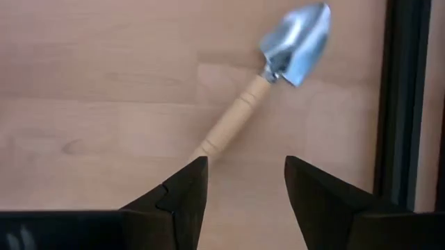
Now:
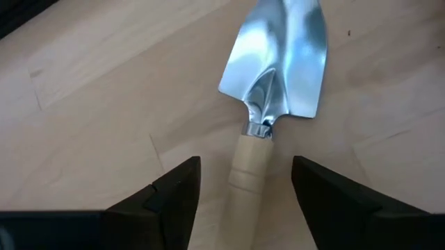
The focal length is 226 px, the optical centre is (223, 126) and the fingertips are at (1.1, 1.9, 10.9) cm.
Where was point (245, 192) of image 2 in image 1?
[246, 104]
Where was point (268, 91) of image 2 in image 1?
[281, 60]
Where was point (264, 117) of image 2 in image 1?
[274, 71]
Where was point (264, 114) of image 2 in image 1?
[275, 70]
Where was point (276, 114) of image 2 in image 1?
[280, 74]
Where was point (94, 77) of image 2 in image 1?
out of view
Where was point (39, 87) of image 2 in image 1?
out of view
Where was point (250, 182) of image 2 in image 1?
[251, 102]
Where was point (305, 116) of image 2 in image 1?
[293, 84]
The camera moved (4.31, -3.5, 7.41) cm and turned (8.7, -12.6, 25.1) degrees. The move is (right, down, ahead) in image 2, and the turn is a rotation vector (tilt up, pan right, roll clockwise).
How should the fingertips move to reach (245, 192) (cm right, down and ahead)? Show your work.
Match in image 1: (246, 104)
Lens distortion: small
With the camera's turn undone = (246, 104) rotated by (-8.7, 12.6, -25.1) degrees = (292, 118)
Parallax in y = 118 - 192 = -74 px
Pixels from centre = 118 - 126 = -8 px
Depth = (focal length × move down - pixels from centre × move ahead) / parallax = (226 × (-3.5) - (-8) × 7.41) / (-74) = (-791 - (-59.28)) / (-74) = -731.72 / (-74) = 9.9 cm
Right of the camera = (x - centre x) × depth / focal length = (245 - 223) × 9.9 / 226 = 1.0 cm
Down from the camera = (y - centre y) × depth / focal length = (192 - 126) × 9.9 / 226 = 2.9 cm
Offset = (right, down, depth) - fingertips = (1.0, 2.9, 9.9) - (1.1, 1.9, 10.9) = (-0.1, 1.0, -1.0) cm
Would closing now pinch that exact spot? yes
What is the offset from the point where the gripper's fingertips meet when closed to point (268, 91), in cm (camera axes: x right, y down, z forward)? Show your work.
Match in image 1: (281, 60)
Lens distortion: small
With the camera's turn undone = (281, 60) rotated by (-8.7, 12.6, -25.1) degrees = (304, 62)
Parallax in x = 304 - 268 = 36 px
Pixels from centre = 304 - 223 = 81 px
Depth = (focal length × move right - pixels from centre × move ahead) / parallax = (226 × 4.31 - 81 × 7.41) / 36 = (974.06 - 600.21) / 36 = 373.85 / 36 = 10.4 cm
Right of the camera = (x - centre x) × depth / focal length = (268 - 223) × 10.4 / 226 = 2.1 cm
Down from the camera = (y - centre y) × depth / focal length = (91 - 126) × 10.4 / 226 = -1.6 cm
Offset = (right, down, depth) - fingertips = (2.1, -1.6, 10.4) - (1.1, 1.9, 10.9) = (1.0, -3.5, -0.5) cm
Would closing now pinch that exact spot? no
